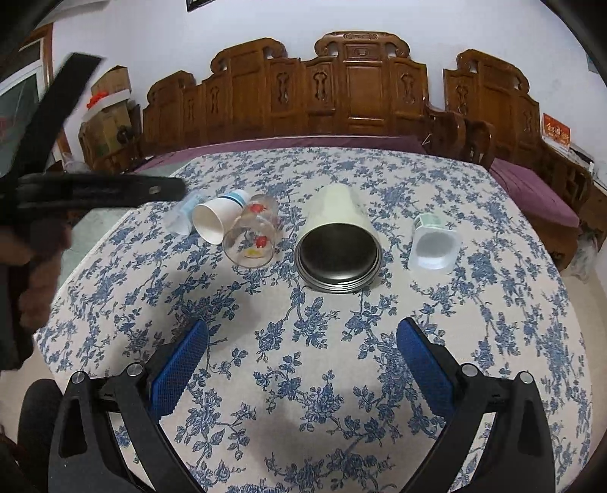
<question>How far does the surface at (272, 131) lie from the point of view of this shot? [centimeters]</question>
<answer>Roughly 124.8 cm from the viewpoint.</answer>
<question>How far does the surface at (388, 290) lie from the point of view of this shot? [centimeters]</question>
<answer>Roughly 25.3 cm from the viewpoint.</answer>
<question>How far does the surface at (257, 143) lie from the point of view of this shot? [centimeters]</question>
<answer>Roughly 115.8 cm from the viewpoint.</answer>
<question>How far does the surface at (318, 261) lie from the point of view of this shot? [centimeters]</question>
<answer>Roughly 26.6 cm from the viewpoint.</answer>
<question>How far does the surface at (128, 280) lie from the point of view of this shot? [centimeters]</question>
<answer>Roughly 31.1 cm from the viewpoint.</answer>
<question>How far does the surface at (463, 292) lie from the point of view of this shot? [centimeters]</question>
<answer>Roughly 23.6 cm from the viewpoint.</answer>
